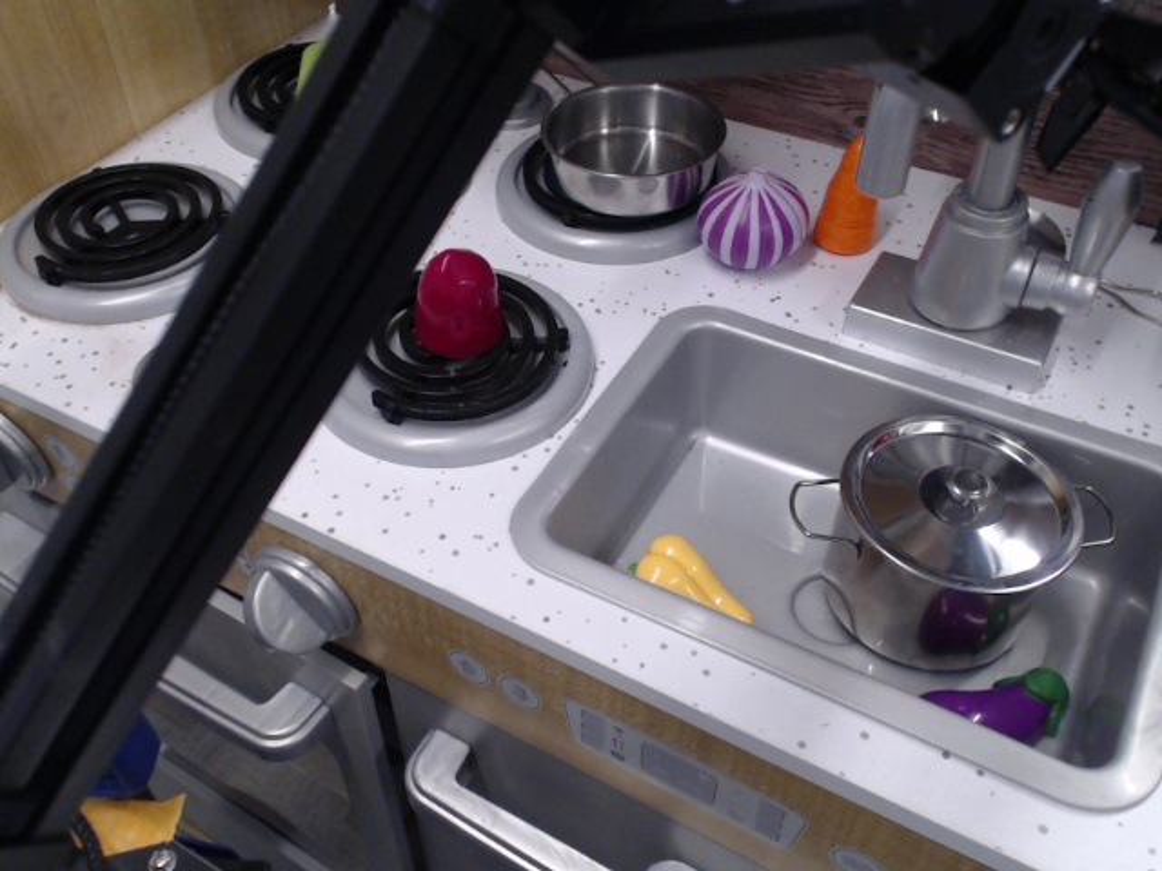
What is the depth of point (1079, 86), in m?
0.433
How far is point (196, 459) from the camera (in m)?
0.165
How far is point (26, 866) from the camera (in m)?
0.188
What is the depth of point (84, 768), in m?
0.189
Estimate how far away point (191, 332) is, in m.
0.166
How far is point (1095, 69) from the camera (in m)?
0.431
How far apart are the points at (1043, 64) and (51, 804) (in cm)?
20.1
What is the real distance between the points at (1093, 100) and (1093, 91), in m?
0.004
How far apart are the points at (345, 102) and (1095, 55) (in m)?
0.375
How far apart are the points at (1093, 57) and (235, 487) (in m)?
0.393
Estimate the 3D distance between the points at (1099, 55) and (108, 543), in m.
0.413
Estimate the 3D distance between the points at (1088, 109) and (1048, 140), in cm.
2.8
